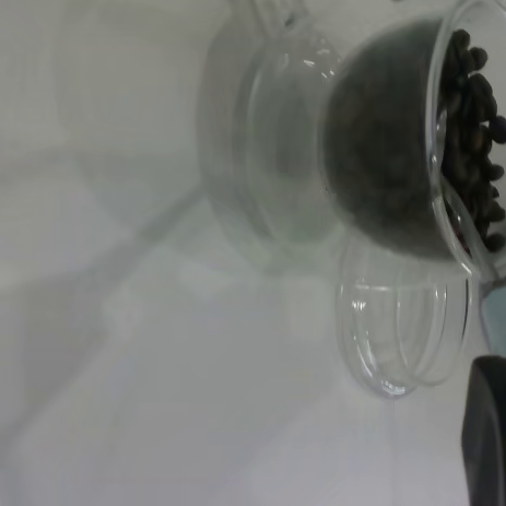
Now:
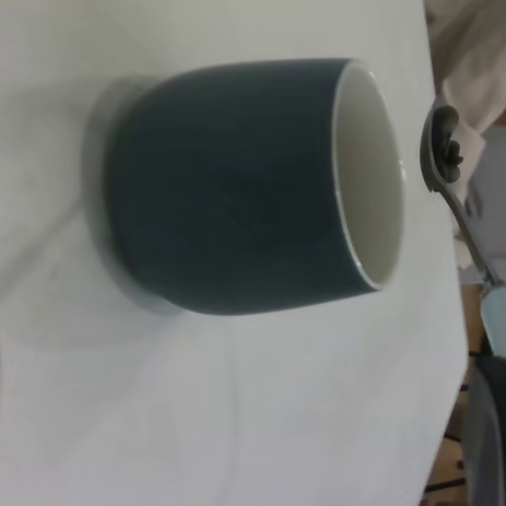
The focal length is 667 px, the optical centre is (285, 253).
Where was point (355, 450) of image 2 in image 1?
out of view
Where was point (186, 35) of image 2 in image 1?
out of view
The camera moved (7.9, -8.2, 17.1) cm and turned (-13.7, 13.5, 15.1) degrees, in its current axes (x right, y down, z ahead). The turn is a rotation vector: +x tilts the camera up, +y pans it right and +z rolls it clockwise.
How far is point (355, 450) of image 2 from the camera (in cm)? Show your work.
Match in image 1: out of view, so can't triangulate
Estimated depth ≈ 45.2 cm
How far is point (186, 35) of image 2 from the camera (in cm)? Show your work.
Match in image 1: out of view, so can't triangulate
Estimated depth ≈ 30.0 cm
